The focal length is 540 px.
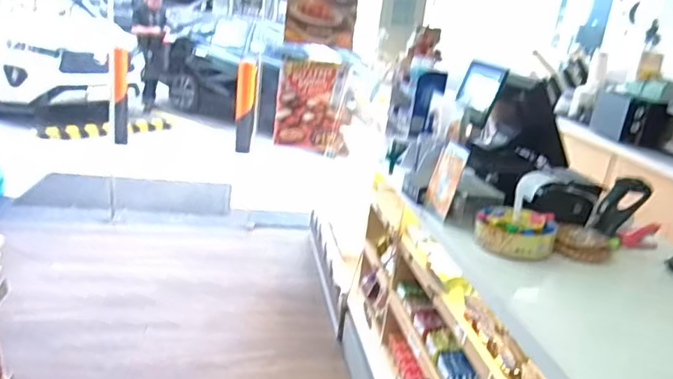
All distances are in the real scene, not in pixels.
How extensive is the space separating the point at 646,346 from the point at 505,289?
13.10 inches

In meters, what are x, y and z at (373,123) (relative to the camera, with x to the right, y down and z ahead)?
(0.202, -0.359, 2.903)

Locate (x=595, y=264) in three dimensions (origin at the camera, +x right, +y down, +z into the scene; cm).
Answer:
(66.1, 19.0, 135.6)

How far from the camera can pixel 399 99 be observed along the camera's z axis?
220.1 cm

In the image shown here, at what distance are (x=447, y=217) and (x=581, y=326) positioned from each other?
1.384 feet

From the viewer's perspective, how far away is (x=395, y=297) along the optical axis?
1979 millimetres

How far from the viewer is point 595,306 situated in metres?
1.288

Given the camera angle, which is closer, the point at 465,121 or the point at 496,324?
the point at 496,324

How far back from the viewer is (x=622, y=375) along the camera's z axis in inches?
47.56

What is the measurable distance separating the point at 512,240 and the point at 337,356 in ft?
5.880

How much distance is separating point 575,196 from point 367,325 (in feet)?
3.725

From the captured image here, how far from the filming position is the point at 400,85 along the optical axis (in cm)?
219.2

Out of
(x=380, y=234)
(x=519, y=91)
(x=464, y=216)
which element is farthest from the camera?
(x=380, y=234)

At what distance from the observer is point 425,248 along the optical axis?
1.807 m

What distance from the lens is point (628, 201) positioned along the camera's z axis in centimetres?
149.5

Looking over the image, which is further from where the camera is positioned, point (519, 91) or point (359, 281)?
point (359, 281)

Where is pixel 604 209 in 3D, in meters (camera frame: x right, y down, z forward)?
(0.759, 0.057, 1.509)

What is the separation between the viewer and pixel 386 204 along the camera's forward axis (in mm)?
2294

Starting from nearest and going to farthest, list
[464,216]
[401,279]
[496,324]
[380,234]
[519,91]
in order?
1. [496,324]
2. [464,216]
3. [519,91]
4. [401,279]
5. [380,234]

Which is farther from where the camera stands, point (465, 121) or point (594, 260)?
point (465, 121)

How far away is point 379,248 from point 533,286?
3.415 feet

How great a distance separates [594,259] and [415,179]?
587 mm

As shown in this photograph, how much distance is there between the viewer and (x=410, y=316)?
72.62 inches
